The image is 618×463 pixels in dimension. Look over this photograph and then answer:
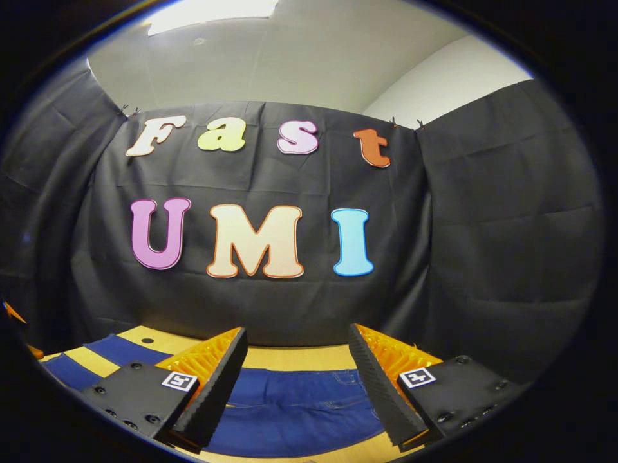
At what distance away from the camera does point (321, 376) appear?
45.6cm

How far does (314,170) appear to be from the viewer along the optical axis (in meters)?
0.749

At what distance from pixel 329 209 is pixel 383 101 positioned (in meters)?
1.448

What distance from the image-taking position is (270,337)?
63.4 centimetres

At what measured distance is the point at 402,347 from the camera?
9.3cm

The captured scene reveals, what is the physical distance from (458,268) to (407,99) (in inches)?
52.24

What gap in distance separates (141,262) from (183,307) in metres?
0.244

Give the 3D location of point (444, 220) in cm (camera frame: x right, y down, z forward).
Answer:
(61.3, -5.8, 78.2)

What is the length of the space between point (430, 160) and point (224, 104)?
104.8 cm

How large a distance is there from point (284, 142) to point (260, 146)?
0.099 meters

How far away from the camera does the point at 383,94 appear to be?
1346mm

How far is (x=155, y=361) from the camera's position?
0.372 metres

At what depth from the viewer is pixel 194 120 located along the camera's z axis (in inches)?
26.49

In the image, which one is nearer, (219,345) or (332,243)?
(219,345)

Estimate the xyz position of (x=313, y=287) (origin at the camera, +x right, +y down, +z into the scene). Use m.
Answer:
(0.018, 0.216, 0.680)

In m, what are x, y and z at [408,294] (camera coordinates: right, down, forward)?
(0.435, 0.307, 0.779)

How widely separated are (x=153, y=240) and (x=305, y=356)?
2.312 feet

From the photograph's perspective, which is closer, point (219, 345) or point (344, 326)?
point (219, 345)

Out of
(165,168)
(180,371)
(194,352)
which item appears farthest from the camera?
(165,168)

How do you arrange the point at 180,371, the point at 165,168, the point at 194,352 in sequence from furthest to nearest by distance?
the point at 165,168, the point at 194,352, the point at 180,371

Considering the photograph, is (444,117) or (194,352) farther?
(444,117)

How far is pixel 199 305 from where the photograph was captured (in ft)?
1.948

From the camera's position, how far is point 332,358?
57.4cm
